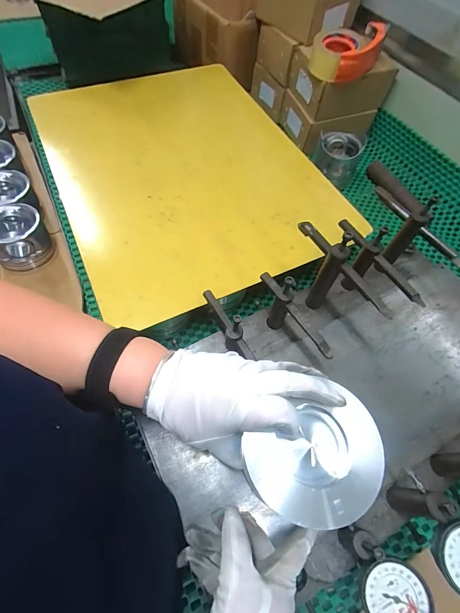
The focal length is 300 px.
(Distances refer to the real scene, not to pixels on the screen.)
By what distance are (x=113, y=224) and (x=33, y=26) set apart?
0.905 m

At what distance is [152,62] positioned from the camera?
881 mm

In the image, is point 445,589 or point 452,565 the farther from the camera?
point 445,589

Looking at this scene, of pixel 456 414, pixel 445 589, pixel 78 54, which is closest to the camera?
pixel 456 414

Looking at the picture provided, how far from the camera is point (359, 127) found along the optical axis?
817mm

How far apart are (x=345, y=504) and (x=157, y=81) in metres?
0.916

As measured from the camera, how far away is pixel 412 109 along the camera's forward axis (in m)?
0.786

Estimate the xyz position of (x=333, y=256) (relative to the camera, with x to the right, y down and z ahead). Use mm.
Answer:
(113, -55, 334)

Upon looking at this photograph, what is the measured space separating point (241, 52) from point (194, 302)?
0.829 meters

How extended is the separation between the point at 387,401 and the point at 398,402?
1.3cm

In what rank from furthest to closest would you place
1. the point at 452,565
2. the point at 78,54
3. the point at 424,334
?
the point at 78,54, the point at 424,334, the point at 452,565

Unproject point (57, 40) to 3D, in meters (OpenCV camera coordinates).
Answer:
(-0.462, -0.714, 0.814)

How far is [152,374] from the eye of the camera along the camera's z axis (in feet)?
0.879

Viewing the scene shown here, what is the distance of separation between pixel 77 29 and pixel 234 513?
1072mm

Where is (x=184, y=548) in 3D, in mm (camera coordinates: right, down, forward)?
(-41, 222, 279)

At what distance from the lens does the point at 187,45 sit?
900mm

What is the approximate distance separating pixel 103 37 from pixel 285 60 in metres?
0.465

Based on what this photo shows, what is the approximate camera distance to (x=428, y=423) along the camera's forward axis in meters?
0.350

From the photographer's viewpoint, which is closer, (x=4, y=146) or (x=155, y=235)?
(x=155, y=235)

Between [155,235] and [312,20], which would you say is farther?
[312,20]

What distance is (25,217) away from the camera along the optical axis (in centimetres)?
64.0

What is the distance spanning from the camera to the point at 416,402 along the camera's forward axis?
36.1 cm

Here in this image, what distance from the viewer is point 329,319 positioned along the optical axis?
1.369 feet
